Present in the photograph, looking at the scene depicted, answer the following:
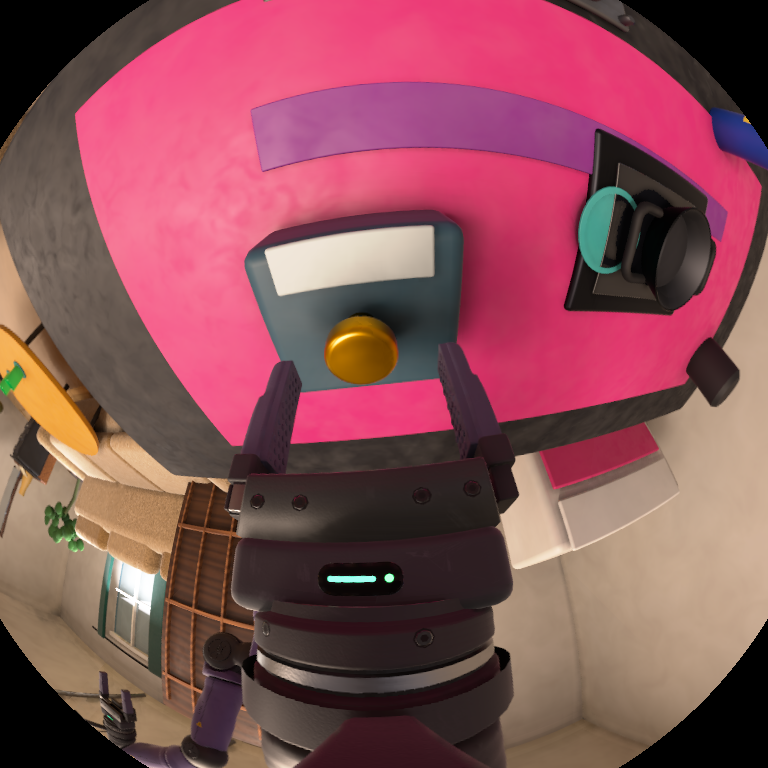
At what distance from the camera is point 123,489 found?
147.1cm

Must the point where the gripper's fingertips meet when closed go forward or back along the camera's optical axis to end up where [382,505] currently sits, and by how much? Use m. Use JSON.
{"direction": "back", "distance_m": 0.068}

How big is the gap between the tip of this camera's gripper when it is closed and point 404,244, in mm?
65

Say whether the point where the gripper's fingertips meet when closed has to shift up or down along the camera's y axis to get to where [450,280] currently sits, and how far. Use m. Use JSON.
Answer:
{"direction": "up", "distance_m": 0.050}

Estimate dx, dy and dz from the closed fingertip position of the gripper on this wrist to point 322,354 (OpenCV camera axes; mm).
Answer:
(-33, -10, 50)

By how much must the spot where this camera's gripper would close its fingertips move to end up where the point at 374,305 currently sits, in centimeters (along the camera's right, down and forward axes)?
(0.3, -3.7, 2.6)

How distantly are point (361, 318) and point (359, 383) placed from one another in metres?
0.038

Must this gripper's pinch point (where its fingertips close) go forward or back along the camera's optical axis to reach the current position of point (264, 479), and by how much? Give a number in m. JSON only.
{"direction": "back", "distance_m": 0.061}

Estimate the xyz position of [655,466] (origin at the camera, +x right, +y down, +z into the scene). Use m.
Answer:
(1.078, 0.328, 0.653)

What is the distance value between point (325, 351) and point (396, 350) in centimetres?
3.7

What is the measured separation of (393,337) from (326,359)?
37 millimetres

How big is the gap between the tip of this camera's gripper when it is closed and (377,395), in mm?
162

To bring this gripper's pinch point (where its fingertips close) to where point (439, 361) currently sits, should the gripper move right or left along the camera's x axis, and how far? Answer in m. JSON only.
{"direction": "right", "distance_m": 0.034}

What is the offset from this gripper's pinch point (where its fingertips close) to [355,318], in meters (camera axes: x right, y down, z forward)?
(-0.006, -0.024, 0.005)

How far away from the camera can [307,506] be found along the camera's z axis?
63mm

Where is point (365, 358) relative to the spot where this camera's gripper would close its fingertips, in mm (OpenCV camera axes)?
(-1, -4, 11)

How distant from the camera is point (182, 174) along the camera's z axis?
0.114m

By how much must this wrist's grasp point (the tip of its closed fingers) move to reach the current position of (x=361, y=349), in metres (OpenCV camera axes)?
(-0.003, -0.008, 0.007)

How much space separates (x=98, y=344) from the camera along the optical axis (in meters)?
0.207

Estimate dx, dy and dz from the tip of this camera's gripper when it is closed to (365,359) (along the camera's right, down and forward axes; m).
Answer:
(-0.001, -0.003, 0.011)
